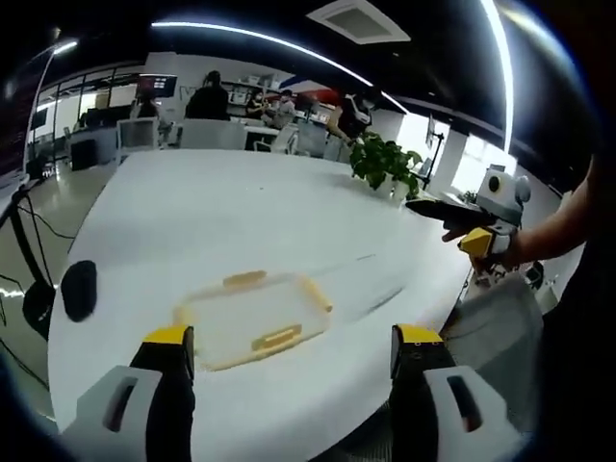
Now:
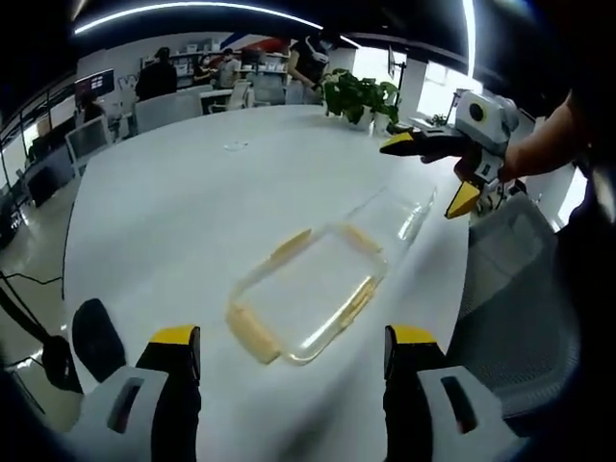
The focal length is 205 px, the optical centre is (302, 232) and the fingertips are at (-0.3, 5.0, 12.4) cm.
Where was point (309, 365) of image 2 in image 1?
[214, 372]
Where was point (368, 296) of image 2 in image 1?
[292, 341]
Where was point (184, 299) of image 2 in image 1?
[150, 290]
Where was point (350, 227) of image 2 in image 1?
[309, 281]
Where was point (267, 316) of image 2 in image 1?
[201, 325]
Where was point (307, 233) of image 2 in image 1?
[261, 274]
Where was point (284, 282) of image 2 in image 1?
[227, 306]
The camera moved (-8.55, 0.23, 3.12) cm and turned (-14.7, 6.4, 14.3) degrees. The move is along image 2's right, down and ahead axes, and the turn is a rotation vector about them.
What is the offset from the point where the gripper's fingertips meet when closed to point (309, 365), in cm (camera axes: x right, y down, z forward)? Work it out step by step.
In image 1: (214, 372)
Lens distortion: too large to triangulate
Estimated depth ≈ 15.5 cm
Right of the camera ≈ 0.7 cm
Down from the camera ≈ 11.8 cm
From the fingertips = (right, down, depth) − fingertips = (0.7, 11.8, 15.5) − (-0.3, 5.0, 12.4) = (1.0, 6.8, 3.1) cm
Between the fingers? no
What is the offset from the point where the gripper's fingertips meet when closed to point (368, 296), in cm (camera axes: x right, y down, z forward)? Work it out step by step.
In image 1: (292, 341)
Lens distortion: small
With the camera's turn undone = (292, 341) rotated by (14.7, -6.4, -14.3) degrees = (290, 283)
Disparity in x = 290 − 368 = -78 px
Pixels from centre = 290 − 302 = -12 px
Depth = (focal length × move right − pixels from centre × move ahead) ÷ disparity = (205 × (-8.55) − (-12) × 3.12) ÷ (-78) = (-1752.75 − (-37.44)) ÷ (-78) = -1715.31 ÷ (-78) = 22.0 cm
Right of the camera ≈ 7.6 cm
Down from the camera ≈ 7.4 cm
From the fingertips = (right, down, depth) − fingertips = (7.6, 7.4, 22.0) − (-0.3, 5.0, 12.4) = (7.9, 2.4, 9.6) cm
Between the fingers? no
